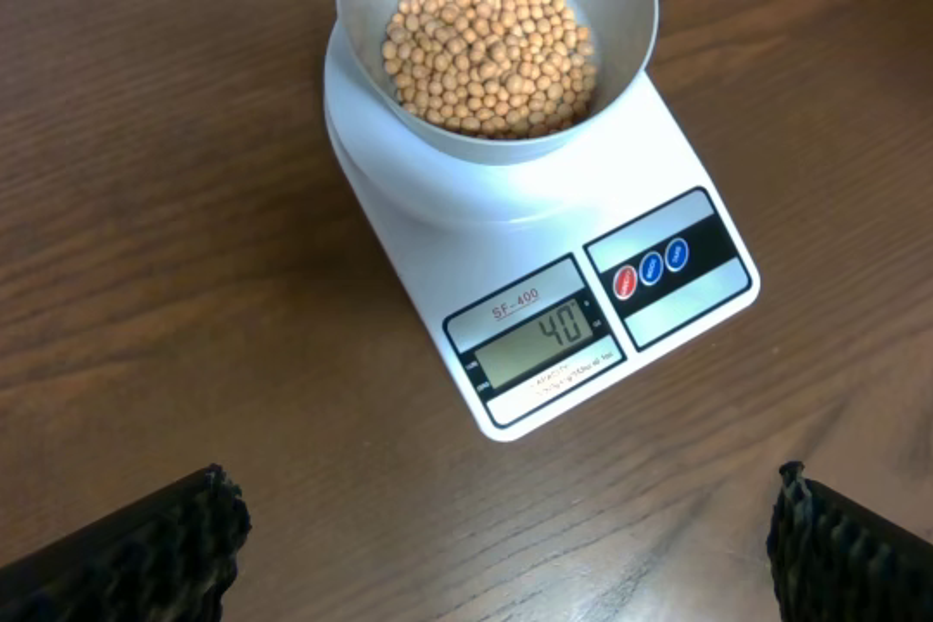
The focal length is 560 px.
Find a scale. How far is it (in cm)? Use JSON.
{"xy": [474, 225], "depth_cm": 24.3}
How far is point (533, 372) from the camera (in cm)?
25.1
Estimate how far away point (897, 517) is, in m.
0.27
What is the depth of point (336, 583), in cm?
24.4
